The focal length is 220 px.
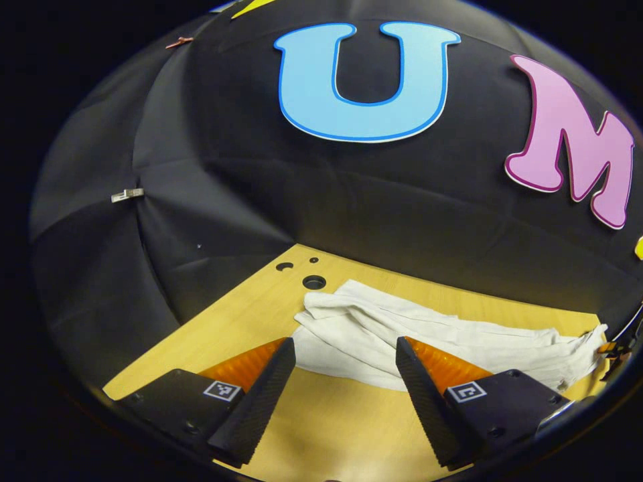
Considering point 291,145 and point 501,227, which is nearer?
point 501,227

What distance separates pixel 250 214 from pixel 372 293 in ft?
1.316

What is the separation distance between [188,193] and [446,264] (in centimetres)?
70.7

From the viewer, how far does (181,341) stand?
298 mm

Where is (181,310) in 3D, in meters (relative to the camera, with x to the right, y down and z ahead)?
(-0.505, 0.267, 0.602)

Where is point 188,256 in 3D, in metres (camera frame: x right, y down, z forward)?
(-0.440, 0.054, 0.607)

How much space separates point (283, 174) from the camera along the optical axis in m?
0.438

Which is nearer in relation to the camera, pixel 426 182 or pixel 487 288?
pixel 426 182

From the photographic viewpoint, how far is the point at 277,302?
1.391ft

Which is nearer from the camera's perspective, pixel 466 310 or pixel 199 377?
pixel 199 377

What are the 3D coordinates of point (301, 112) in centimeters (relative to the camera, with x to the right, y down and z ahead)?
(-4.3, -25.1, 30.6)

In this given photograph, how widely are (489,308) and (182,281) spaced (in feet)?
2.963

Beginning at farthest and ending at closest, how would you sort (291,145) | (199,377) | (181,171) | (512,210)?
(181,171) → (291,145) → (512,210) → (199,377)

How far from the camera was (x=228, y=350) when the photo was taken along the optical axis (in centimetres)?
29.9

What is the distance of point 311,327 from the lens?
0.356 meters

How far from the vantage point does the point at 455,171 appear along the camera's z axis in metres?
0.263

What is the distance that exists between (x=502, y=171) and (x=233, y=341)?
54.3 centimetres

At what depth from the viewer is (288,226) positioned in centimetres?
56.9

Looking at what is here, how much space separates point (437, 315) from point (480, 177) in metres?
0.315

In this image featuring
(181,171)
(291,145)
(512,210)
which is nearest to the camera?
(512,210)

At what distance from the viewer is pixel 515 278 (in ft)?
1.052

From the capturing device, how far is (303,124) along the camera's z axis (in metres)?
0.318

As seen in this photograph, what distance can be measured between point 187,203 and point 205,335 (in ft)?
1.395
